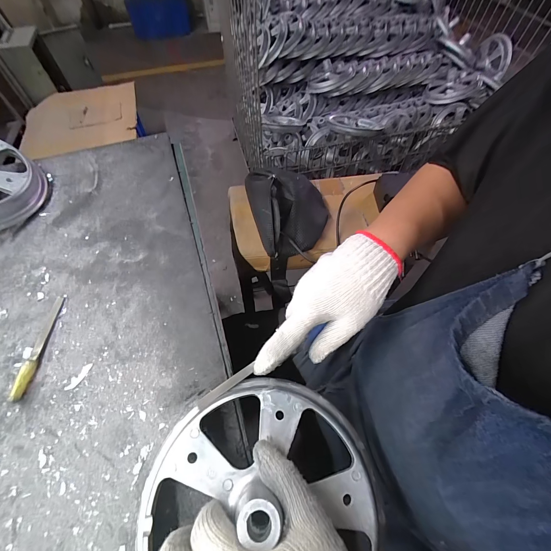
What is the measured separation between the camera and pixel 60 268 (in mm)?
384

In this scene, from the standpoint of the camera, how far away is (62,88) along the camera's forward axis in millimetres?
1411

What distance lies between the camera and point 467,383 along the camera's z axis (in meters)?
0.18

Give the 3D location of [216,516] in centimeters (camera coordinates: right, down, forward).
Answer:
(-4.4, 17.9, 20.4)

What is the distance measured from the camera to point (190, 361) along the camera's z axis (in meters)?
0.32

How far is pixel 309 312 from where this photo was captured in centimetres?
28.4

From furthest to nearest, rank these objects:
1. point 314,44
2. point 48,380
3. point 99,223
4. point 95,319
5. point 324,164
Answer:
point 314,44
point 324,164
point 99,223
point 95,319
point 48,380

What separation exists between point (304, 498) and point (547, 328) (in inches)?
8.28

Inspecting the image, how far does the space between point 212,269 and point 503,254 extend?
1111mm

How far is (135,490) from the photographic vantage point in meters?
0.26

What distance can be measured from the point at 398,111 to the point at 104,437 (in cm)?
132.6

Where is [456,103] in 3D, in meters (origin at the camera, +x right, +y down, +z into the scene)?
(0.738, -0.704, 1.120)

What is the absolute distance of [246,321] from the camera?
542 mm

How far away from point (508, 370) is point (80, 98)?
1806mm

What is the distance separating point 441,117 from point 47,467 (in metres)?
1.50

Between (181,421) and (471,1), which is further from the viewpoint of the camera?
(471,1)

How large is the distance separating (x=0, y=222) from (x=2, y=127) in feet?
4.50

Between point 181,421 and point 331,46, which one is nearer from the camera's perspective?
point 181,421

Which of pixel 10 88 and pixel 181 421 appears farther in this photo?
pixel 10 88

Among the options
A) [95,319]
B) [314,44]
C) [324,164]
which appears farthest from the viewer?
[314,44]

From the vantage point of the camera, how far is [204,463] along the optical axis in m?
0.24

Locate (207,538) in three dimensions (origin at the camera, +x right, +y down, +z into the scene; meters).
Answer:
(-0.047, 0.181, 0.189)

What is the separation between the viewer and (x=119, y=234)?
0.42 meters
